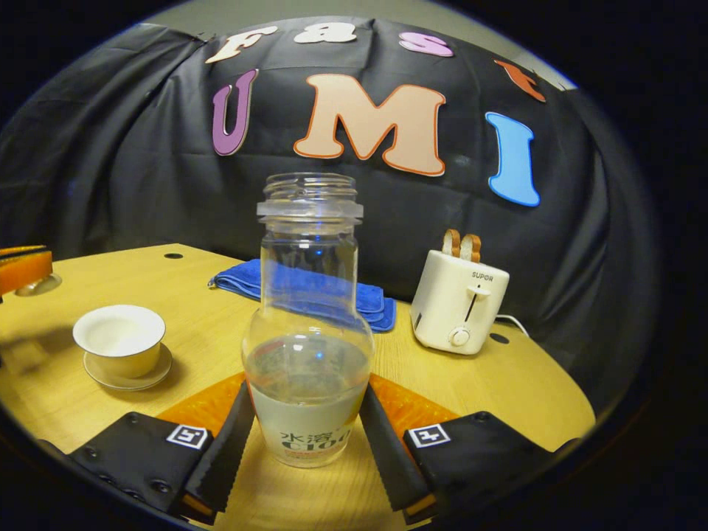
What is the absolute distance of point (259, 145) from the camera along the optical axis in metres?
0.545

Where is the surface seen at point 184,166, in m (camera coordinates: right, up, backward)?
(-0.562, 0.406, -0.592)

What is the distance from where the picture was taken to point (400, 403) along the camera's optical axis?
0.095m

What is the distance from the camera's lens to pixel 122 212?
617 millimetres

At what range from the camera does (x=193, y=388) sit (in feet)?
0.512

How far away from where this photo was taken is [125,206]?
2.023 ft

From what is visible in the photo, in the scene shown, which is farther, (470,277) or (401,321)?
(401,321)

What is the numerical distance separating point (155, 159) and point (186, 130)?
8.01 inches

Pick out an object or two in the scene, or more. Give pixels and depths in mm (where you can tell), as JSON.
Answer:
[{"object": "white toaster", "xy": [459, 299], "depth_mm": 328}, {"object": "clear water bottle", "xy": [310, 332]}, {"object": "cup", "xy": [119, 341]}, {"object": "saucer", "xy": [127, 377], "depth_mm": 107}]

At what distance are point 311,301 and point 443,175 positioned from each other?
1.772 ft

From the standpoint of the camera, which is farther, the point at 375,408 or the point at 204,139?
the point at 204,139

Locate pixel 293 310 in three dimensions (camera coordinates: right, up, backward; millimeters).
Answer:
(-22, -20, -86)

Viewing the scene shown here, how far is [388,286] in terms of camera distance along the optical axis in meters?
0.585

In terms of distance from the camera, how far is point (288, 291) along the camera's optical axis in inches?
3.34

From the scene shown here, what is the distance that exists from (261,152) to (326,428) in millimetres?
685

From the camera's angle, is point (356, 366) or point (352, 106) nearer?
point (356, 366)

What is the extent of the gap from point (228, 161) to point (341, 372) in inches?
28.61

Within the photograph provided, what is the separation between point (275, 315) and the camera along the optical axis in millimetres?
87
